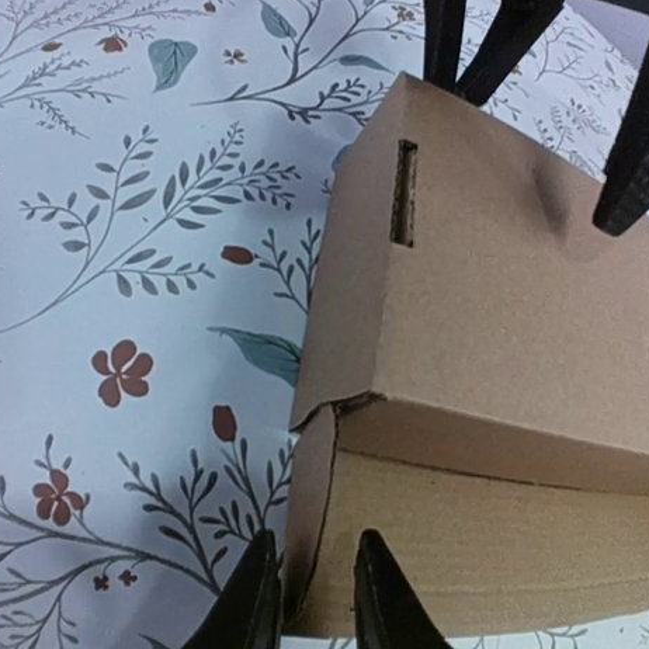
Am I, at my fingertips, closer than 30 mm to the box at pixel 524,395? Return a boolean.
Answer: False
